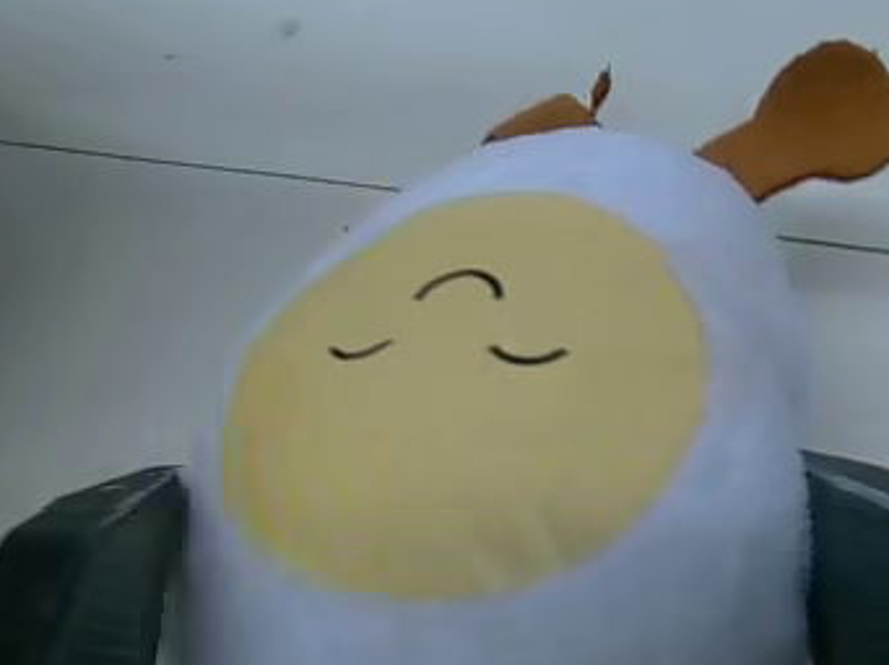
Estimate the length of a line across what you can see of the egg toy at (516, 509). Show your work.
True size: about 5.8 cm
Edges: (197, 447), (805, 566)
Apparent size = sqrt((805 - 197)^2 + (566 - 447)^2) = 620 px
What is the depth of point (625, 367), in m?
0.089
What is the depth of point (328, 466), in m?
0.089
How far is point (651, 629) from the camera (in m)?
0.077
